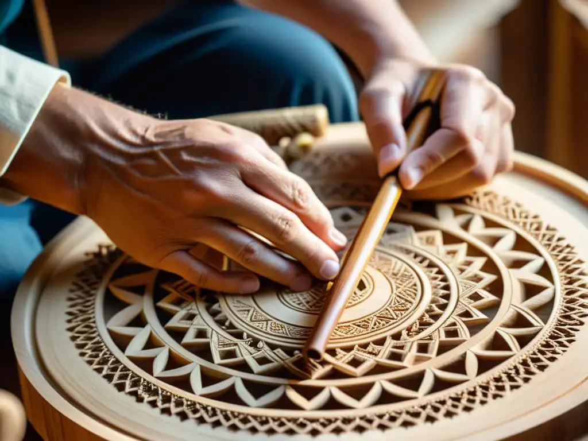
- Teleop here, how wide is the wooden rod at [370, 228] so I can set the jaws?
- Approx. 1.5 cm
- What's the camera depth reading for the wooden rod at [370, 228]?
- Approx. 68.3 cm
